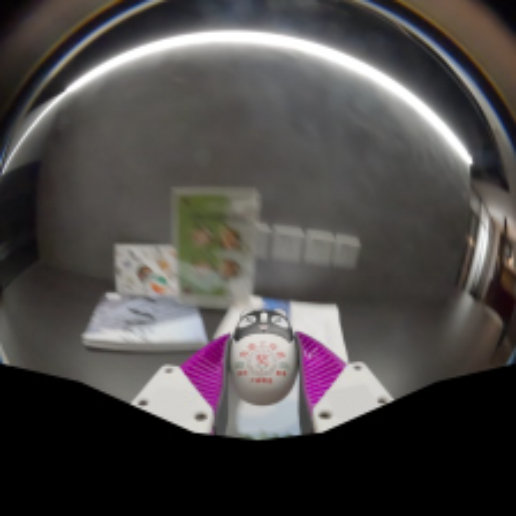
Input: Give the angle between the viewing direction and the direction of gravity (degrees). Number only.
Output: 72
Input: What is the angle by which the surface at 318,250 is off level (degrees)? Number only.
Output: 89
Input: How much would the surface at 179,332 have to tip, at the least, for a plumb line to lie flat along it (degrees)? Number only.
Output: 89
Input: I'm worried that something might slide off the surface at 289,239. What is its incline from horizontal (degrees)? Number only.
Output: 90
